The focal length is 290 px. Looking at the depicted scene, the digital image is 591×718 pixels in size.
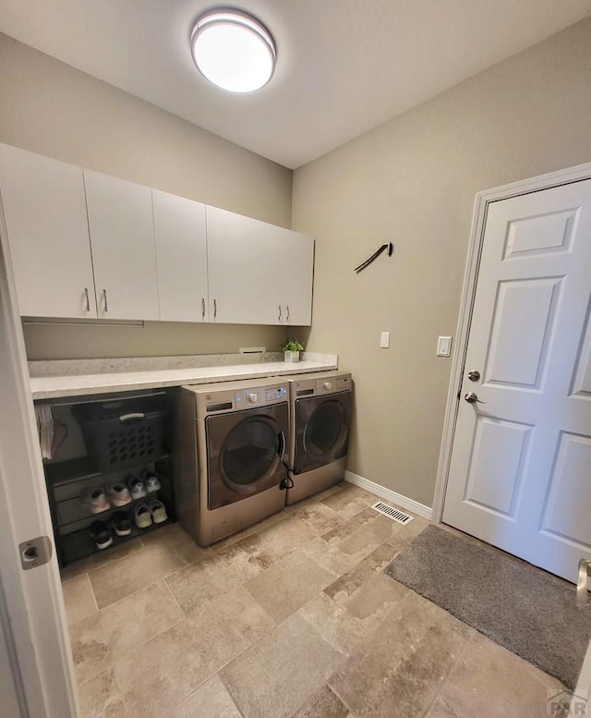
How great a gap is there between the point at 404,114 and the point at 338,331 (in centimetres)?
153

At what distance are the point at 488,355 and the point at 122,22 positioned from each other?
2.54m

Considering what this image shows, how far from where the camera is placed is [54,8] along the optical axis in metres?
1.33

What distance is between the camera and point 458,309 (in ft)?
5.84

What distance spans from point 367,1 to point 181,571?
2868 mm

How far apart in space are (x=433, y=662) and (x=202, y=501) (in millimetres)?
1238

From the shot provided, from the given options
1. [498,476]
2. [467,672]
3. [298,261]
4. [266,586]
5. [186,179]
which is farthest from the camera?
[298,261]

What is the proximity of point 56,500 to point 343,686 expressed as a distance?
1.65 meters

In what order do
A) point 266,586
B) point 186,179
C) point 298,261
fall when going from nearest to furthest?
point 266,586 < point 186,179 < point 298,261

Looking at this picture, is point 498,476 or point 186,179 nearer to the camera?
point 498,476

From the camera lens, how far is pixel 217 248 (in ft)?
6.73

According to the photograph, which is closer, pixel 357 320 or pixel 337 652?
pixel 337 652

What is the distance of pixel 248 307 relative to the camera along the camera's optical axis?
2.27m

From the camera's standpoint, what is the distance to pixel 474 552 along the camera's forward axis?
1711mm

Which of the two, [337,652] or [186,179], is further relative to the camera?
[186,179]

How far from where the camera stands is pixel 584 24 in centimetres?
131

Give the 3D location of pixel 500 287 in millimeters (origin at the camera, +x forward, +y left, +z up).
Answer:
(1630, -1158, 401)

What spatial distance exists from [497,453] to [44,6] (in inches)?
126

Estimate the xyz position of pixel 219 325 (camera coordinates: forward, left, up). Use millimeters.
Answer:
(2426, 639, 279)

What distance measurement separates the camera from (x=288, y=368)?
2270mm

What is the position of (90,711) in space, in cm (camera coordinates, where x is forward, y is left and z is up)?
(96, 68, -117)

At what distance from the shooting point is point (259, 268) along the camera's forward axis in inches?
89.7

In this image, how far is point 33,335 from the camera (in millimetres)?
1672
